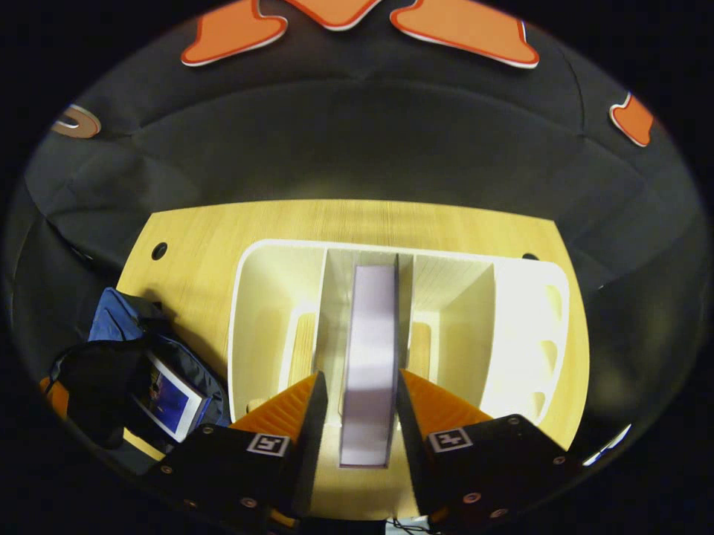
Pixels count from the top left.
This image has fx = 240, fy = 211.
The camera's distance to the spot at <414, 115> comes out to 23.0 cm.
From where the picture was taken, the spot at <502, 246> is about 40.1 cm away.
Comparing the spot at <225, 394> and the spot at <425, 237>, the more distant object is the spot at <425, 237>.
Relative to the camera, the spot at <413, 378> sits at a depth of 13.4 cm.
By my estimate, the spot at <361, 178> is 38.0 cm from the camera.
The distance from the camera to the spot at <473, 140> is 25.6 cm.
